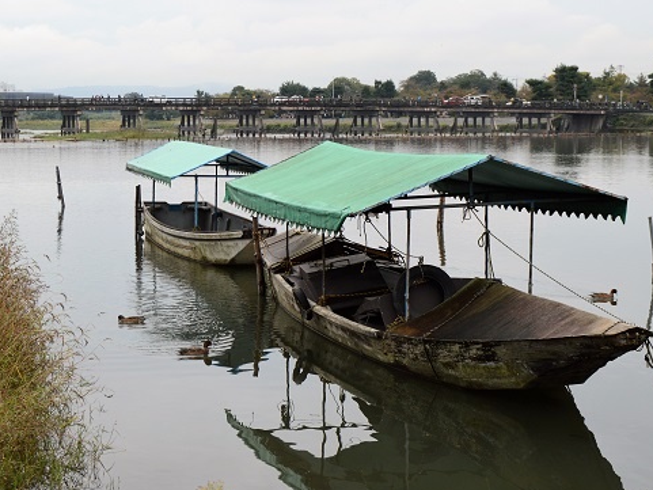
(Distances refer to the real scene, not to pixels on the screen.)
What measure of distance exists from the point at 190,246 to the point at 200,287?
2.99m

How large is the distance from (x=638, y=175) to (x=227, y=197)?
1555 inches

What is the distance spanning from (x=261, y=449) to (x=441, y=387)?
328 cm

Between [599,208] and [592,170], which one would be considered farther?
[592,170]

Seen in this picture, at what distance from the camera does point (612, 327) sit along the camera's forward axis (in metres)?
12.5

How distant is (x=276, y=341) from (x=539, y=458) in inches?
294

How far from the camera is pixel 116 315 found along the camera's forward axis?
833 inches

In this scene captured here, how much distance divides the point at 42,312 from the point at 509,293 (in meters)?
7.10

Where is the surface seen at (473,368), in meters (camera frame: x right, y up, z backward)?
(2.09, -1.76, -14.12)

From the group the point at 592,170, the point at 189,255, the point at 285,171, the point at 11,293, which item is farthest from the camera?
the point at 592,170

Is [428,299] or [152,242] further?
[152,242]

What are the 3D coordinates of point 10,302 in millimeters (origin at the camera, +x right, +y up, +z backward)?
(-4732, -853, -14777)

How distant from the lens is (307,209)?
16.8m

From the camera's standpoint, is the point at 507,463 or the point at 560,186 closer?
the point at 507,463

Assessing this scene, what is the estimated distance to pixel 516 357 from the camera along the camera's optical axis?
13.5 m

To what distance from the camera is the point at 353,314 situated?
59.9ft

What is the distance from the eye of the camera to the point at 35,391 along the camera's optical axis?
38.9ft

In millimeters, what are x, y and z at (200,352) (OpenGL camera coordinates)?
(-2292, -1947, -17961)

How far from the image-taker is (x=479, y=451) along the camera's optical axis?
1331cm

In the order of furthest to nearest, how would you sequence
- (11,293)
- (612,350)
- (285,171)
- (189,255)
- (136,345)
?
(189,255), (285,171), (136,345), (11,293), (612,350)

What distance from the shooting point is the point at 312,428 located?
1431 centimetres

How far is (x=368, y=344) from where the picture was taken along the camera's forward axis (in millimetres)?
16113

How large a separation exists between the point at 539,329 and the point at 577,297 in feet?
31.0
